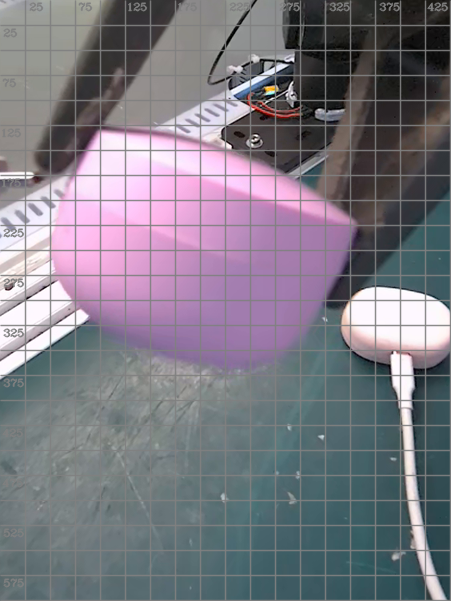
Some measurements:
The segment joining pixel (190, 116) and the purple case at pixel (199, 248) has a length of 441 mm.
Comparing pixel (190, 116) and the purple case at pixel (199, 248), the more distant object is pixel (190, 116).
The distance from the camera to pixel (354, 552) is 290 mm.
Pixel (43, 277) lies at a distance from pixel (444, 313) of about 243 mm.
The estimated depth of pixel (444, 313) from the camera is 324 mm.
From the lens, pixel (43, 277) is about 380 mm away.
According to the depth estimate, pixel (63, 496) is 303 mm from the camera.
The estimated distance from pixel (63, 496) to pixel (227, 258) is 269 mm.
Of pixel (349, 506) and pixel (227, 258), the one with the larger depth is pixel (349, 506).
